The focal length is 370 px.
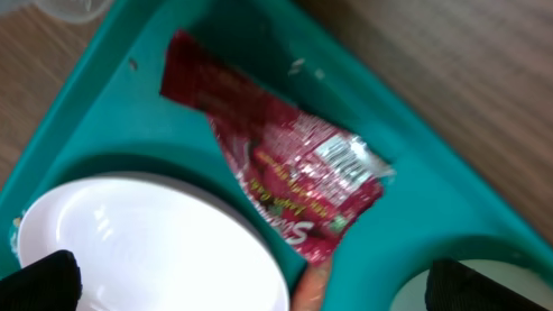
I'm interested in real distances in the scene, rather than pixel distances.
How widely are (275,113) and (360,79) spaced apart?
4.3cm

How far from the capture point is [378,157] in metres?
0.198

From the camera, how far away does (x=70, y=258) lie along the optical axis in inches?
3.53

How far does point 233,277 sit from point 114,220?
3.50 inches

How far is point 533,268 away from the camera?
22.5cm

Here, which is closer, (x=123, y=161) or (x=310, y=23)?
(x=310, y=23)

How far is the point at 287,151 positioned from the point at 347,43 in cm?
5.9

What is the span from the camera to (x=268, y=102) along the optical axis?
176 mm

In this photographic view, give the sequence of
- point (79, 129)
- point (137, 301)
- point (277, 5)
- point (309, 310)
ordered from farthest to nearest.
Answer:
point (137, 301)
point (309, 310)
point (79, 129)
point (277, 5)

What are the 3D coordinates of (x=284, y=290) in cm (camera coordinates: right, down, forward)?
(0.4, 8.3, 22.8)

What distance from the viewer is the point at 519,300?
0.073 metres

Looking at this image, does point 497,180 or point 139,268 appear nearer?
point 497,180

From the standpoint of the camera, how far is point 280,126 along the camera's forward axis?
18.1 centimetres

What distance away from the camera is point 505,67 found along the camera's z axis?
0.172 meters

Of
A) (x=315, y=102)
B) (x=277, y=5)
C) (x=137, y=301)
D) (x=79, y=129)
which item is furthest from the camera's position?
(x=137, y=301)

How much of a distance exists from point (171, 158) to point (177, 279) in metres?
0.101

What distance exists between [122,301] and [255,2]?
0.247 meters

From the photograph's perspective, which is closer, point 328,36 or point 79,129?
point 328,36

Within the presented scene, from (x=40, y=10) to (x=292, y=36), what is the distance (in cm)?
12.9

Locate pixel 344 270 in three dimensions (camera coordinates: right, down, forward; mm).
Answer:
(45, 75, 246)

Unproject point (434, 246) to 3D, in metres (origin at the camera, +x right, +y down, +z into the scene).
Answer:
(0.096, 0.055, 0.229)

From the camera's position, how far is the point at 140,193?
0.715 ft

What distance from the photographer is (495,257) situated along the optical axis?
22.8 cm
